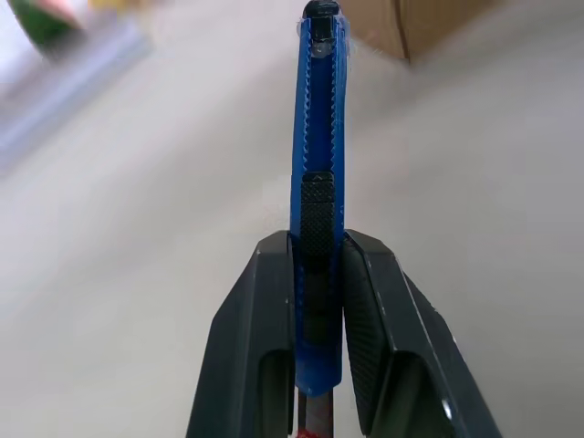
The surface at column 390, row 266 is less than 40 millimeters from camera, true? no
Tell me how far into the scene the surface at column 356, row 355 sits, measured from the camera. 72 millimeters
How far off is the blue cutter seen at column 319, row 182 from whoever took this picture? 91 millimeters
